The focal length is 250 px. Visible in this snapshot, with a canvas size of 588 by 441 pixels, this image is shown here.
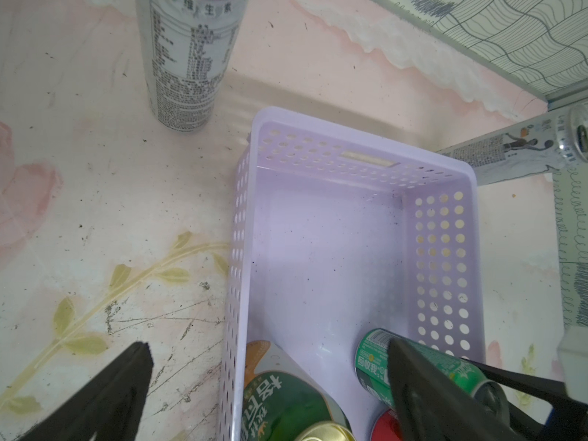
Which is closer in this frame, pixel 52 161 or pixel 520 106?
pixel 52 161

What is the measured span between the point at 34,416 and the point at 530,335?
66.3cm

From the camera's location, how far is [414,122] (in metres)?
0.385

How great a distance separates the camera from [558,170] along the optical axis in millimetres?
279

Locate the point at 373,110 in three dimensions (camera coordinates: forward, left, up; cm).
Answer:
(34.8, -10.6, 14.2)

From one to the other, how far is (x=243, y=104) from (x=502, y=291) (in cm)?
49.0

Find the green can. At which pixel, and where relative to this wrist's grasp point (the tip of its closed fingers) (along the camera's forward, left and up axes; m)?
(374, 366), offset (0.168, -0.090, -0.090)

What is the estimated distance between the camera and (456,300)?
29.1cm

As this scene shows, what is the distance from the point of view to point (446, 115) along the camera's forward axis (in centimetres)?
42.3

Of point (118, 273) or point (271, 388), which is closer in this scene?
point (271, 388)

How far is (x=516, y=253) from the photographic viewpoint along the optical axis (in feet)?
1.562

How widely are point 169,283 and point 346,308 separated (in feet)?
0.638

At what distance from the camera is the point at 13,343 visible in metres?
0.161

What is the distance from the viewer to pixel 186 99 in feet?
0.557

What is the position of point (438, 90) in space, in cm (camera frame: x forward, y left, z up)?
(41.9, -22.8, 19.5)

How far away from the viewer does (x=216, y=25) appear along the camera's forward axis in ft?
0.380

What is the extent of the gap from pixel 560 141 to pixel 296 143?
251 mm

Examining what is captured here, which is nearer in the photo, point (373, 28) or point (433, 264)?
point (433, 264)
